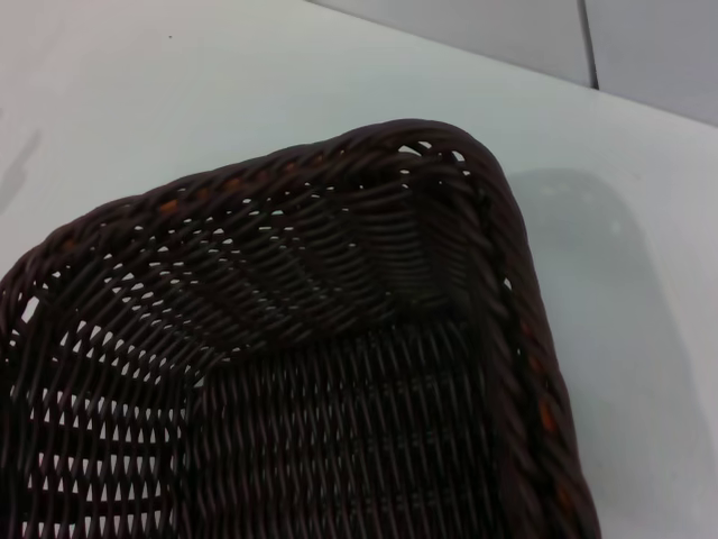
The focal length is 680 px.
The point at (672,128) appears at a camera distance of 30cm.
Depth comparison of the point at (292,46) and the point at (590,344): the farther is the point at (292,46).
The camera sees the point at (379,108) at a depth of 35cm.
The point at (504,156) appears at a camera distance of 33cm.
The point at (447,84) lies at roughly 35cm from the camera.
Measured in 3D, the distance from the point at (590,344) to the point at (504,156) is 10cm.
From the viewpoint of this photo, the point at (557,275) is 30cm away.
